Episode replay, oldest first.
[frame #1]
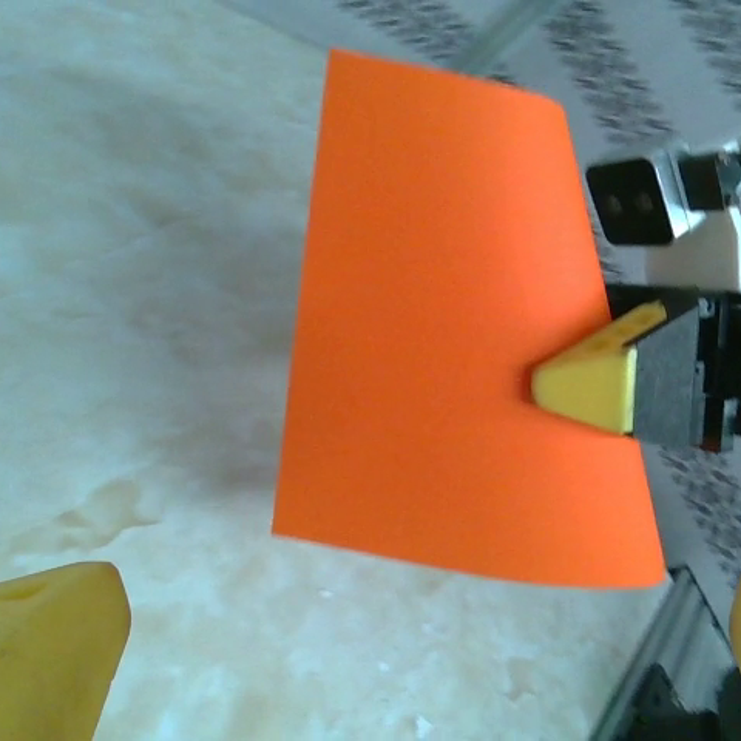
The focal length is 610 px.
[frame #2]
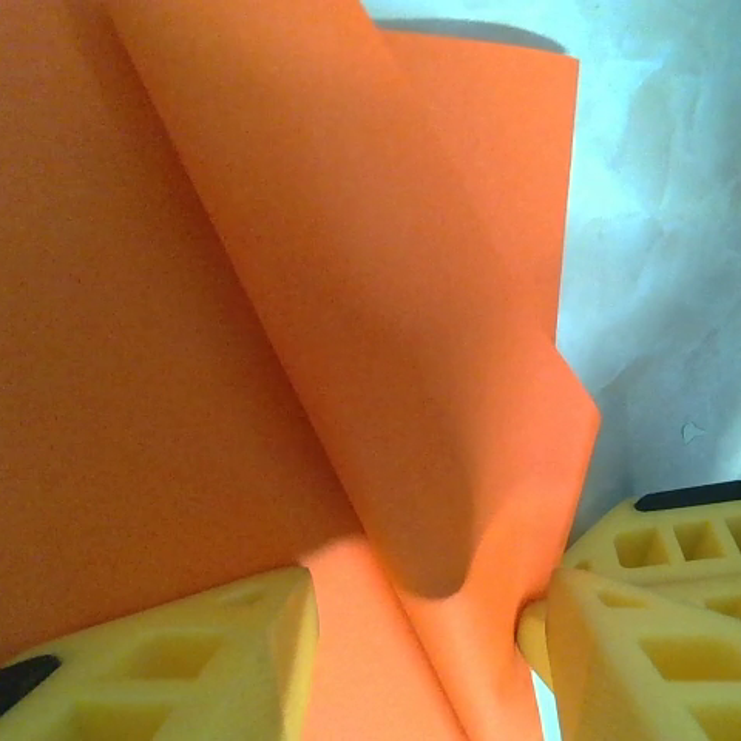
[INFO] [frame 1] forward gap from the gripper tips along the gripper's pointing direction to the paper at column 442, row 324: 0.134 m
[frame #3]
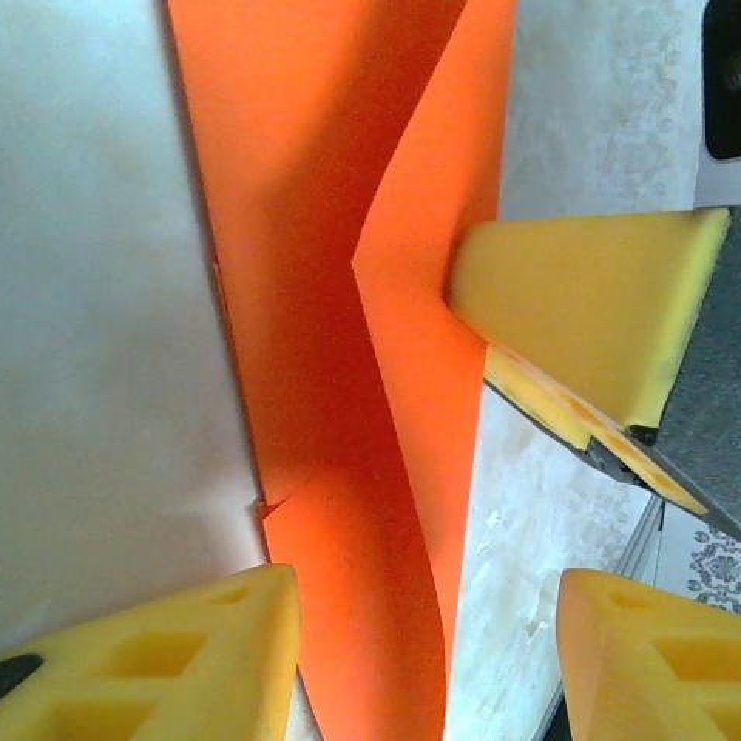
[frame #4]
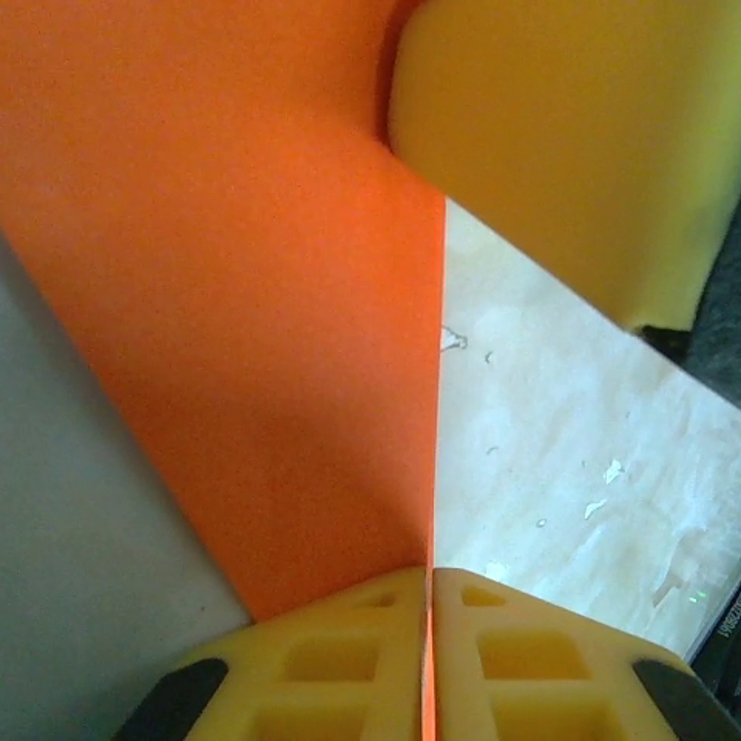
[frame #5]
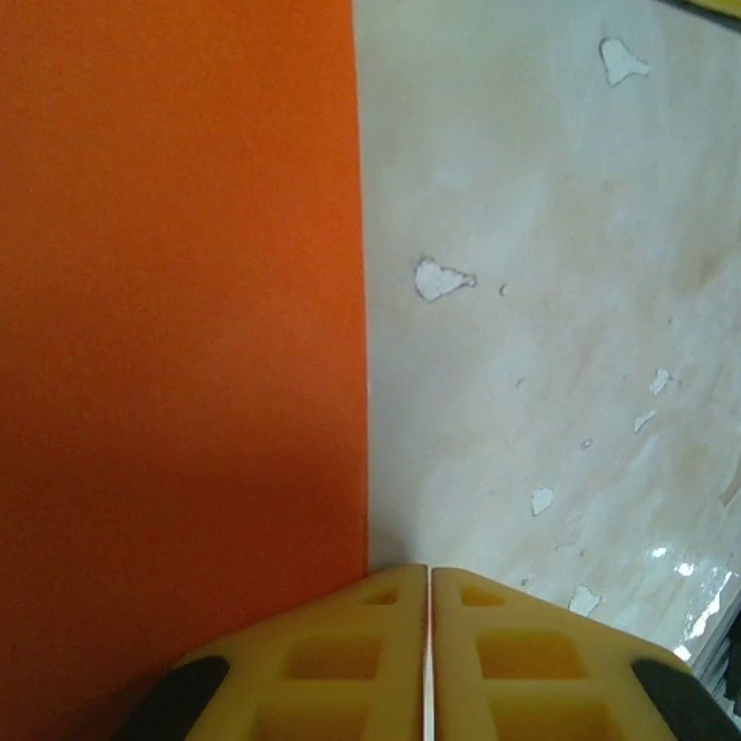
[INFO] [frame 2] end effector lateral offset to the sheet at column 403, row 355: left: 0.004 m
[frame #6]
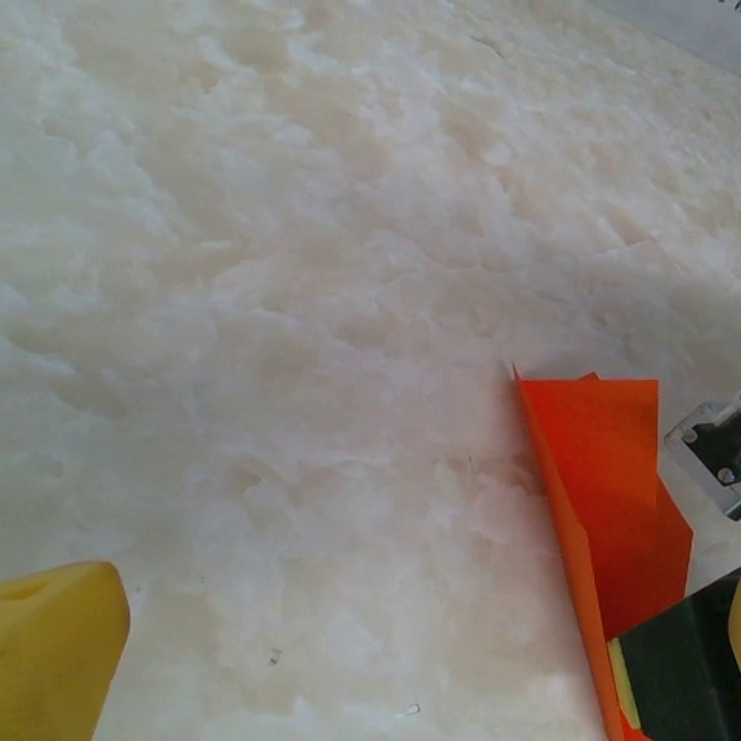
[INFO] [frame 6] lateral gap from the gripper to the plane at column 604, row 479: right: 0.086 m
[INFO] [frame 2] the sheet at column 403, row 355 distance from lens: 0.086 m
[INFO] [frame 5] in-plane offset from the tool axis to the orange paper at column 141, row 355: left: 0.027 m, then up: 0.049 m
